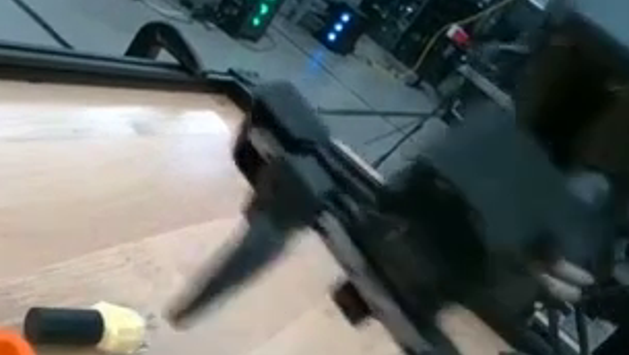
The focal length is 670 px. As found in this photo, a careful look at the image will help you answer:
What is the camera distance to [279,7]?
197.83 inches

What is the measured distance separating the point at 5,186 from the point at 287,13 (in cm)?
485.8

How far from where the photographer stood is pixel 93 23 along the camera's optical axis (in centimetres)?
339.2

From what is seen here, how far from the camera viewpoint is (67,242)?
34.3 cm

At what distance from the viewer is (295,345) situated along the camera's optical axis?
0.400m

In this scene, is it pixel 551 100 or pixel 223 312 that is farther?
pixel 223 312

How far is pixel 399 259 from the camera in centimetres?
26.3

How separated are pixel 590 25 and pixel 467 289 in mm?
102

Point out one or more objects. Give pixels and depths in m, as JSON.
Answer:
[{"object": "yellow nail polish bottle", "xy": [87, 327], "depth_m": 0.279}]

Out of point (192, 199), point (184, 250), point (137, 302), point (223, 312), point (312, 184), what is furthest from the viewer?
point (192, 199)

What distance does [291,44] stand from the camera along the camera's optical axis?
5236 millimetres

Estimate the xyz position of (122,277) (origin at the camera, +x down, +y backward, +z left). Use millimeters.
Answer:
(54, -348, 103)

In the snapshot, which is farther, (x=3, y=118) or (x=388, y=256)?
(x=3, y=118)

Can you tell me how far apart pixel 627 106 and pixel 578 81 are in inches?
0.75

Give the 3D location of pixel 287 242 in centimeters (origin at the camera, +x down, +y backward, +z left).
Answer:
(2.6, -26.4, 1.1)

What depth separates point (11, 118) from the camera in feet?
1.357

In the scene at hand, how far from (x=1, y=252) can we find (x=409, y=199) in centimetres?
19.1

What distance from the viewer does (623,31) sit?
0.804ft
